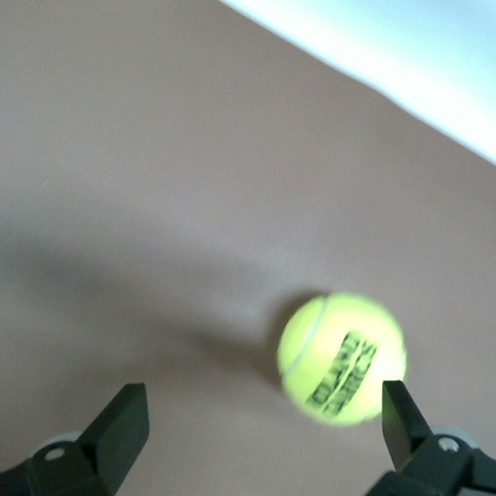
> How far is the ball laterally from where the fingertips are, in centimeters? Use signs: + is right.
+3.4
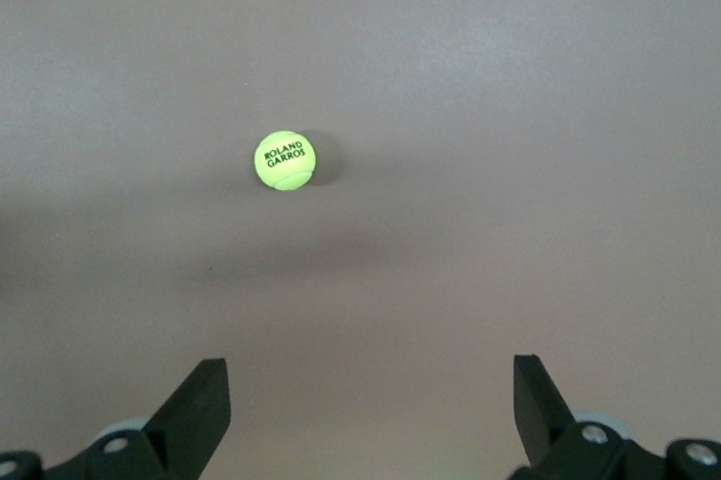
> How far is the ball near (284, 158) laterally from where the fingertips are, in centimeters? Count right as positive.
-11.5
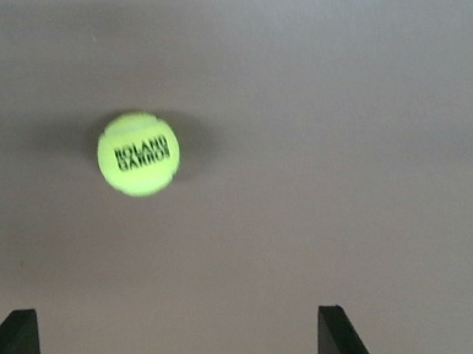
> How far is the ball near (137, 146) laterally from where the fingertips are, in centimeters? Use signs: + is right.
-4.3
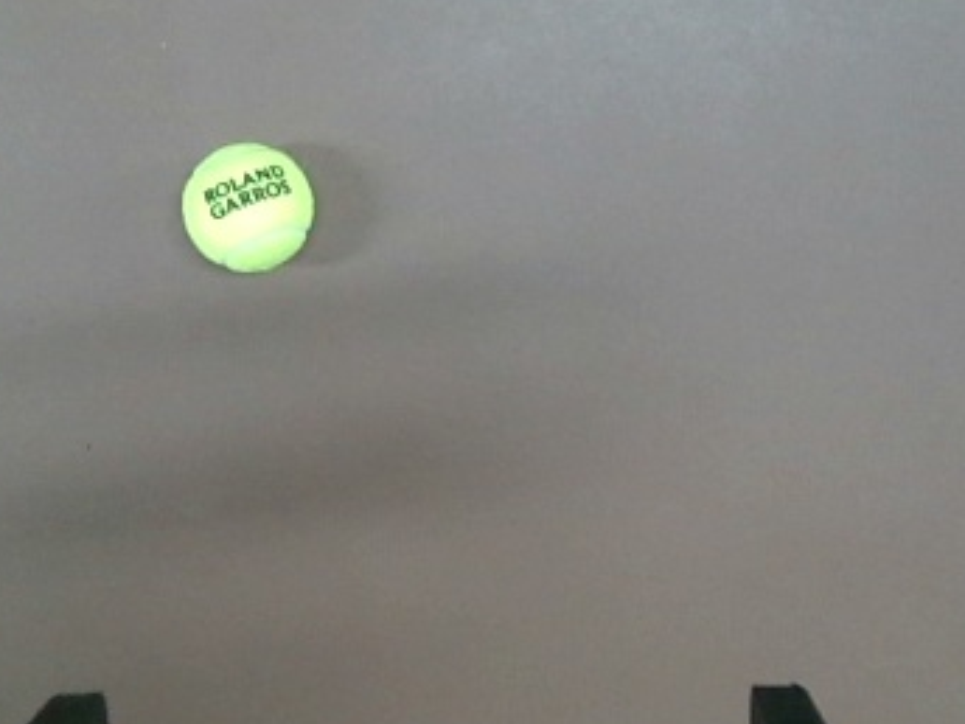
> How far is the ball near (251, 200) laterally from where the fingertips are, in centimeters? Use signs: + is right.
-11.3
